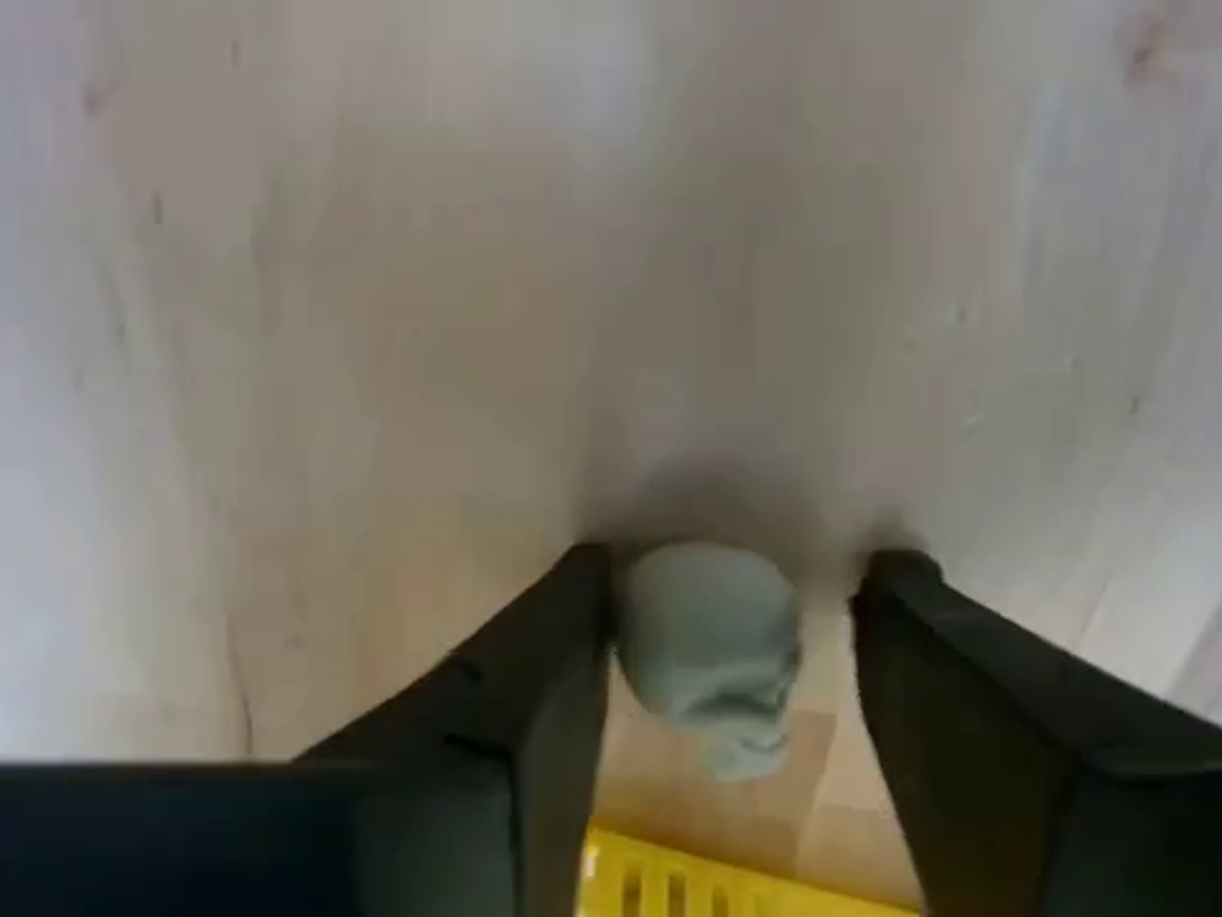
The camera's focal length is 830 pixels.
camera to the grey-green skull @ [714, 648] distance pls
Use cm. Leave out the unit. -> 9.2
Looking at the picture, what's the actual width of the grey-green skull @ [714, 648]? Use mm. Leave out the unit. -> 21
